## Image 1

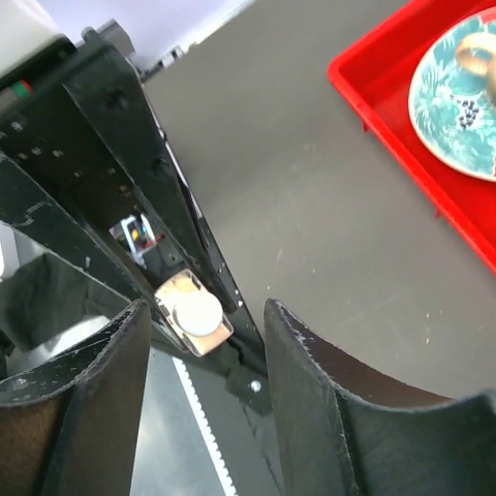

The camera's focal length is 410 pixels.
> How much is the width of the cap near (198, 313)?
~0.02 m
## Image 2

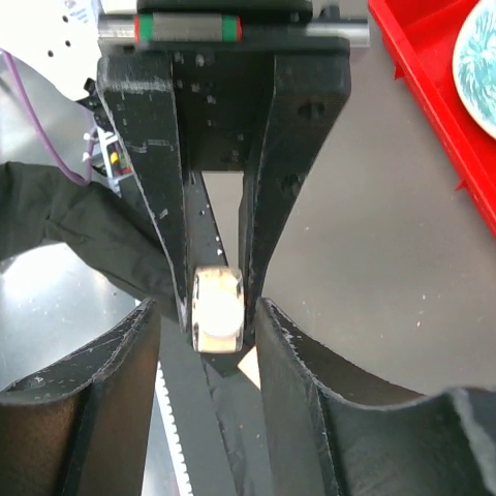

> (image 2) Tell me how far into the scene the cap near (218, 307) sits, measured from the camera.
~0.16 m
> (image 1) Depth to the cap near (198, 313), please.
~0.17 m
